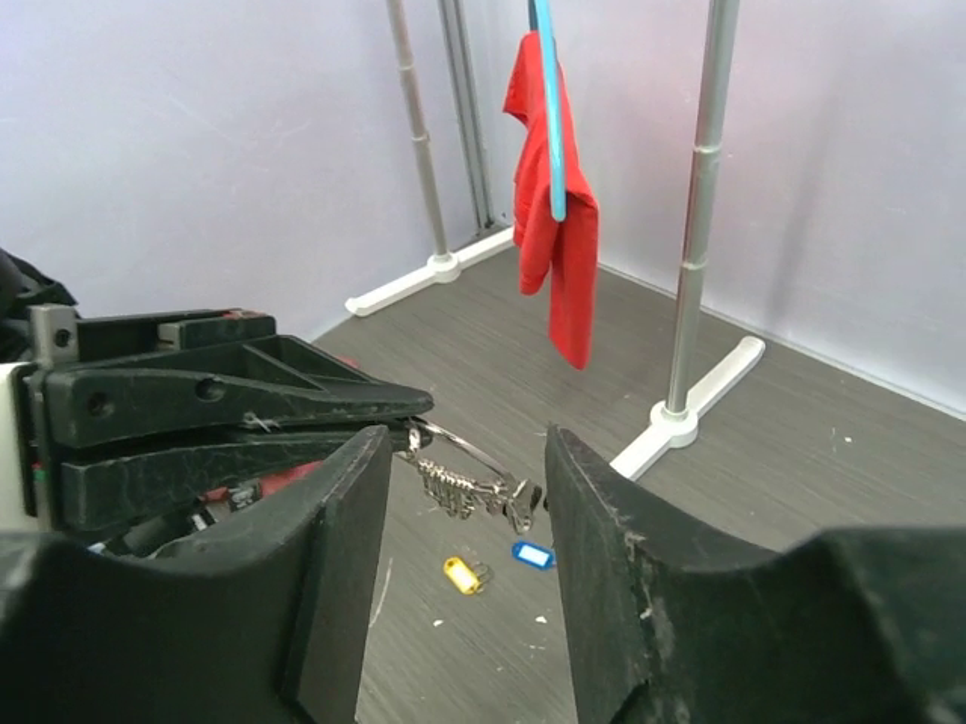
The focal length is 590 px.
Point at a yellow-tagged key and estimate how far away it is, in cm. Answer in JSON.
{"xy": [458, 572], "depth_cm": 63.9}
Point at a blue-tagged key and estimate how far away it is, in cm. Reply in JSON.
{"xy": [538, 557], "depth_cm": 63.9}
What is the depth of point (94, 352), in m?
0.203
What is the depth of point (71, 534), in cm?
18.1
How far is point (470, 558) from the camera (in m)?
0.654
